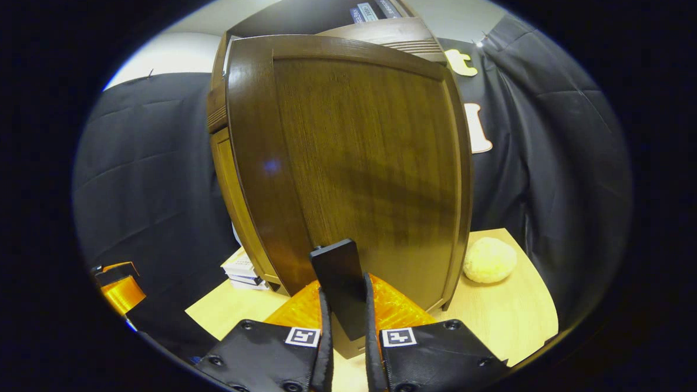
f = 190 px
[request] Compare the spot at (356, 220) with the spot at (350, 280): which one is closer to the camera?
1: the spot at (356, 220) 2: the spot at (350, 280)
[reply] 2
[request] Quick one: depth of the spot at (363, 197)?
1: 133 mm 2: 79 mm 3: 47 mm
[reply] 1
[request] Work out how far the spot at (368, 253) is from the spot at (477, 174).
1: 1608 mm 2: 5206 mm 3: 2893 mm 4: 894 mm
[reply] 4
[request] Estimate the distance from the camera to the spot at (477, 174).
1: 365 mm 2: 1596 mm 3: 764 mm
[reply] 3
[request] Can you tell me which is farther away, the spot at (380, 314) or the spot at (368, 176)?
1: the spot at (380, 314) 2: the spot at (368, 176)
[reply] 2
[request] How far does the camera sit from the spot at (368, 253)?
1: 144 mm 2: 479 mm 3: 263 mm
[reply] 1
